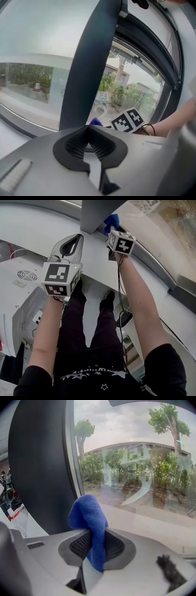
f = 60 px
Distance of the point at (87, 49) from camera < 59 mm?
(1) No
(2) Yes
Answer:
1
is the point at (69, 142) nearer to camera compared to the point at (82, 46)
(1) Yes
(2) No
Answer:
1
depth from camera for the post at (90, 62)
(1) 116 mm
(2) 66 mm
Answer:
1
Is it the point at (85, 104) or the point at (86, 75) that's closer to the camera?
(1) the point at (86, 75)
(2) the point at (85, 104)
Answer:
1
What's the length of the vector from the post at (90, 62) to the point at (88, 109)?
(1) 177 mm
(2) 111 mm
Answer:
2
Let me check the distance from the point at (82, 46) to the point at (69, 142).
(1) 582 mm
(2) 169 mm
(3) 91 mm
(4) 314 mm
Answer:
2
